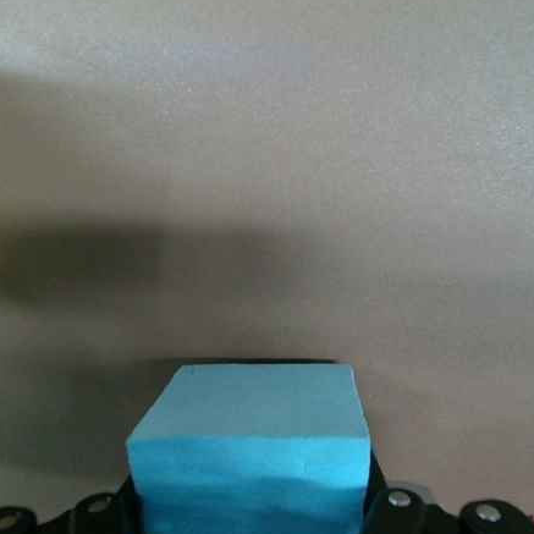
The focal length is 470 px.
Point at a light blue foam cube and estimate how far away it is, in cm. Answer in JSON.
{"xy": [248, 455], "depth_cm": 11.0}
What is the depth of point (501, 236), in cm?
16.4
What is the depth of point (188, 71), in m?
0.164
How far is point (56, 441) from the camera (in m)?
0.196
